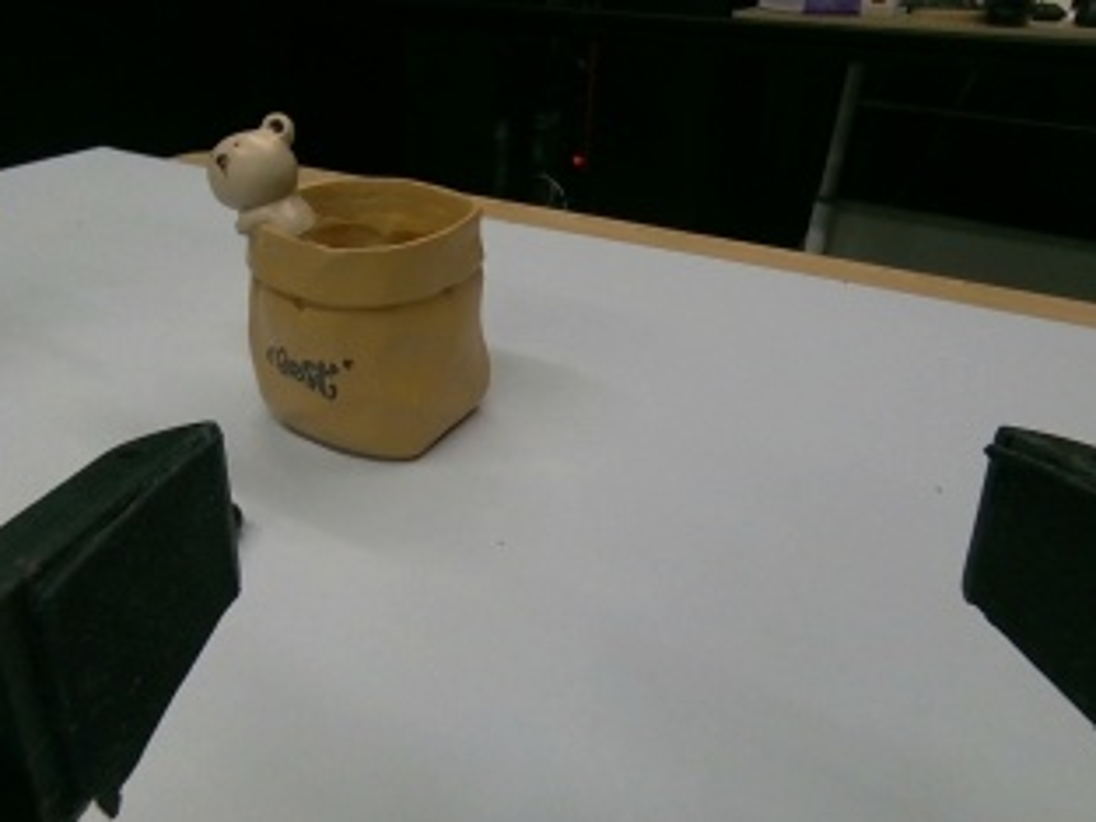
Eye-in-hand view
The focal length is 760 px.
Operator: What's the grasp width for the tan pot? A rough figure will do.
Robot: Somewhere near 78 millimeters.
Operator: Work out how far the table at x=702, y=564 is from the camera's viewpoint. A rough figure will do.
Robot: Maybe 219 millimeters.
